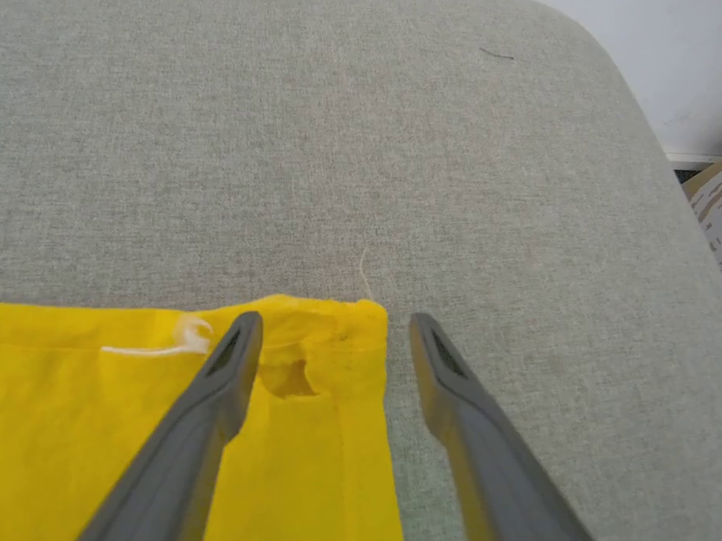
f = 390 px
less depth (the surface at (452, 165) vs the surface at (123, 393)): the surface at (123, 393)
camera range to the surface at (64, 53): 15.7 cm
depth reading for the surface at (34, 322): 10.6 cm
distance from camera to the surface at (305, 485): 11.1 cm
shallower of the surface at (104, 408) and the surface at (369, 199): the surface at (104, 408)
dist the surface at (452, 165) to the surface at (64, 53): 17.9 cm
